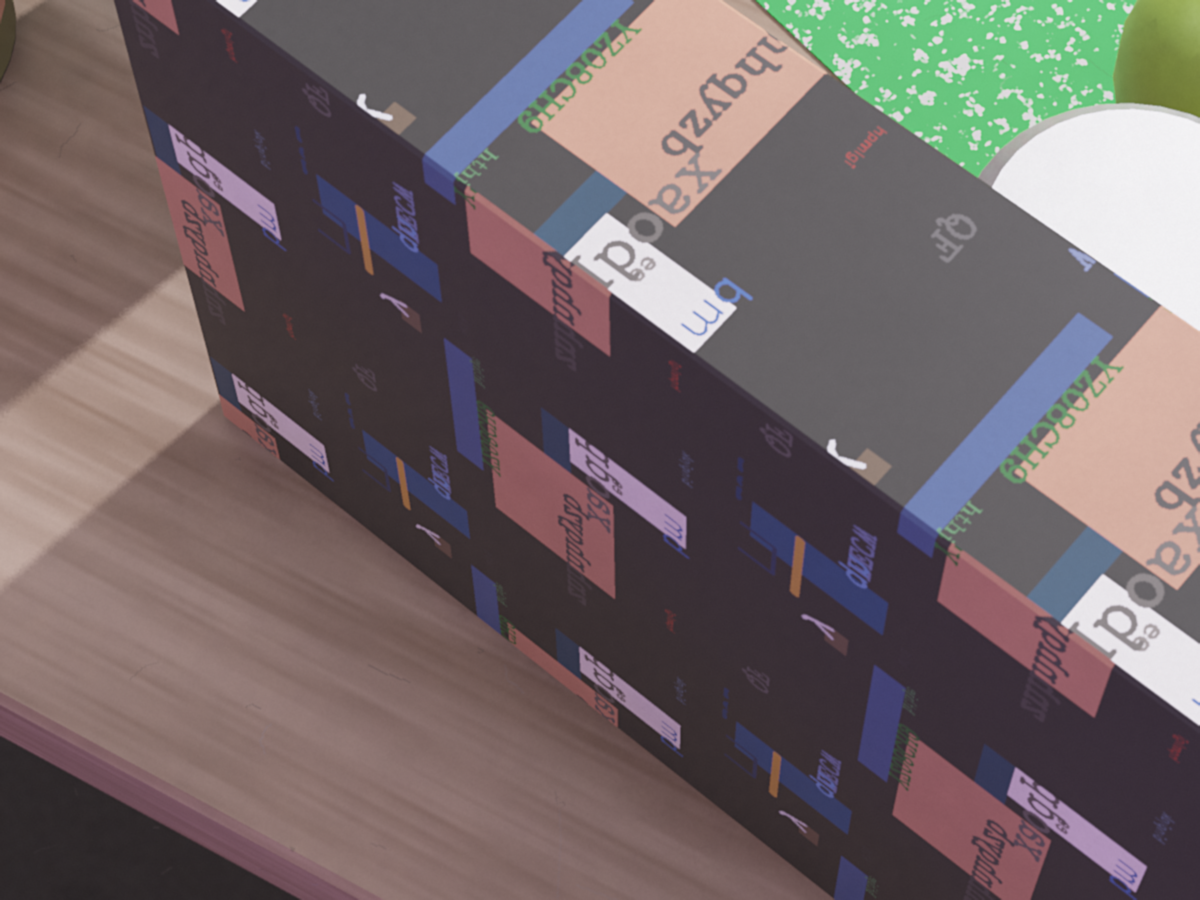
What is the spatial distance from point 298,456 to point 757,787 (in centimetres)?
13.1

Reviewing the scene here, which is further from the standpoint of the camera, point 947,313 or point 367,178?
point 367,178

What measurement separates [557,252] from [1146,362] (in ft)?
0.31

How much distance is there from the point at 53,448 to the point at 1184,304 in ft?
0.87

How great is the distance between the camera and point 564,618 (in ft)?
2.07

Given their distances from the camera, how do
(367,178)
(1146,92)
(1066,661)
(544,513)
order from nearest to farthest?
(1066,661) < (367,178) < (544,513) < (1146,92)

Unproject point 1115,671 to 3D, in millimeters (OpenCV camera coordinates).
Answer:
(78, 33, 463)

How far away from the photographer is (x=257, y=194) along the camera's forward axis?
573 millimetres

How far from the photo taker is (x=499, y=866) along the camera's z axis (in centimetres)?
64.8

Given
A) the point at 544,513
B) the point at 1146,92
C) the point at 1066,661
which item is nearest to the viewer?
the point at 1066,661

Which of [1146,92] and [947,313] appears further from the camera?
[1146,92]

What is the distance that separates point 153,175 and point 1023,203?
0.24 m

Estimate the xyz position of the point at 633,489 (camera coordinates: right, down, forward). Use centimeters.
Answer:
(0.6, 0.7, 54.9)

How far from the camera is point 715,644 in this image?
1.898 ft

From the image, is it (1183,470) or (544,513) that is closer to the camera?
(1183,470)

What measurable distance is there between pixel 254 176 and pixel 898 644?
15.0 cm

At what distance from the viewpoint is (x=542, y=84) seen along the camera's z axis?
51.1 cm

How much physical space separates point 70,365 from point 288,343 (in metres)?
0.10

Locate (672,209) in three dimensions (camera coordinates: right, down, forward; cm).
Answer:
(1.2, -3.9, 50.0)

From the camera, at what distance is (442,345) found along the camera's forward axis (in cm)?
56.3

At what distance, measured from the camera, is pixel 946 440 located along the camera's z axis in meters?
0.48

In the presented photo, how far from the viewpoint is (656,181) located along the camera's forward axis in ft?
1.65

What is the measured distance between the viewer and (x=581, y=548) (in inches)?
23.30
